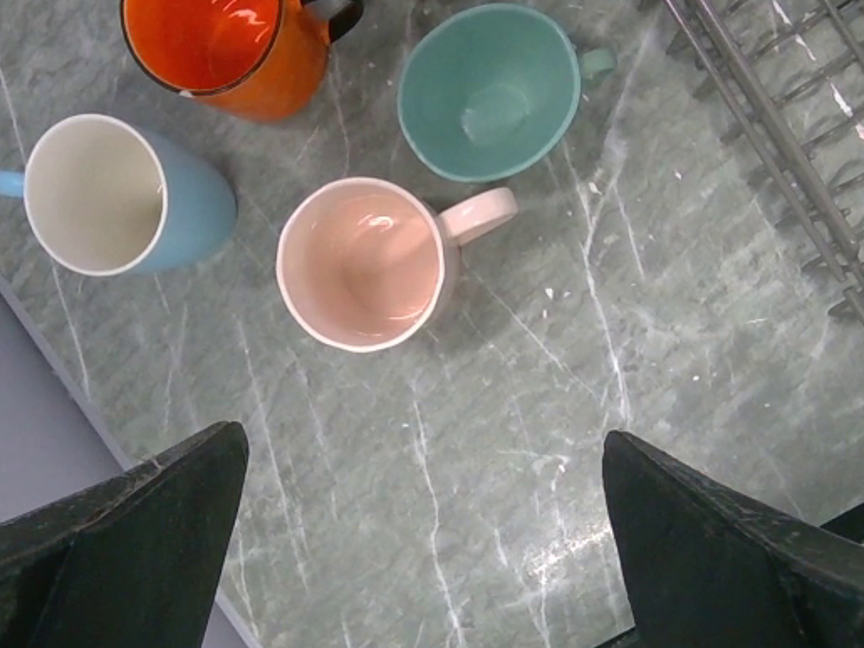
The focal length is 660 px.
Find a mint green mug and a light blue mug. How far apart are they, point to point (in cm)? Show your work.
Mint green mug: at (490, 86), depth ≈ 38.9 cm
Light blue mug: at (118, 200), depth ≈ 40.7 cm
Offset across the image ≈ 23.9 cm
Depth offset = 40.7 − 38.9 = 1.8 cm
Total distance = √(offset across the image² + depth offset²) = √(23.9² + 1.8²) = 24.0 cm
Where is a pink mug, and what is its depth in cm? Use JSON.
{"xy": [368, 262], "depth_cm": 41.8}
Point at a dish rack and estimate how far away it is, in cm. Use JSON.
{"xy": [829, 49], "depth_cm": 36.0}
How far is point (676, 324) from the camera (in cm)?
39.5
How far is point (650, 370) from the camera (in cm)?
40.1
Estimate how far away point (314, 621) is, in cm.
46.5
